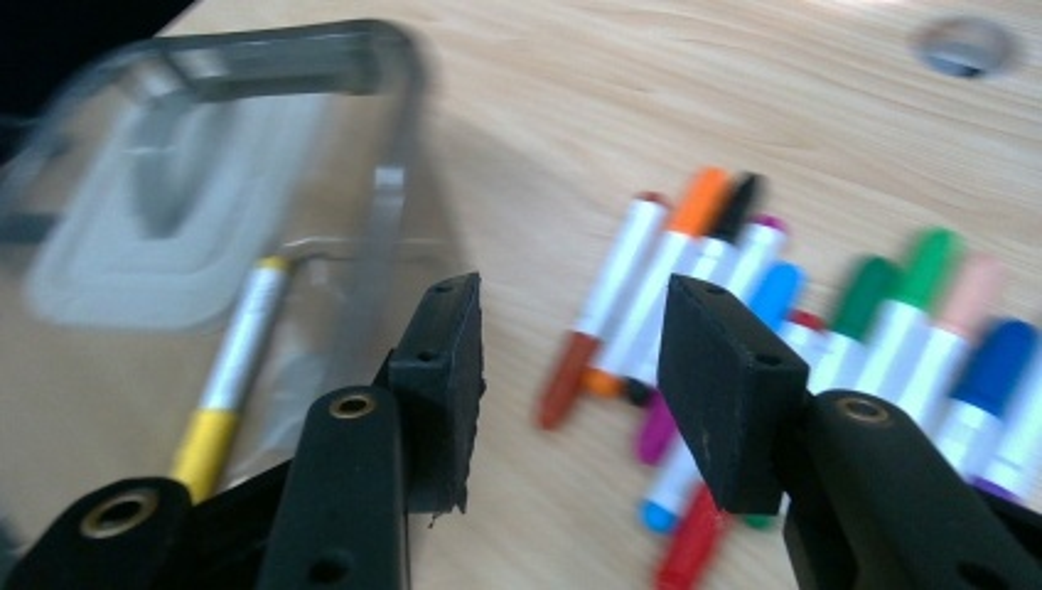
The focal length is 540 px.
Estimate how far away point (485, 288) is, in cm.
28.9
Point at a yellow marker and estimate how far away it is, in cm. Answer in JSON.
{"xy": [207, 441], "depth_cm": 26.4}
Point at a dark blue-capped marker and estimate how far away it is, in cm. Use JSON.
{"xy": [967, 436], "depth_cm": 20.3}
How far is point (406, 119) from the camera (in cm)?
17.4
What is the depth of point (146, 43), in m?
0.229
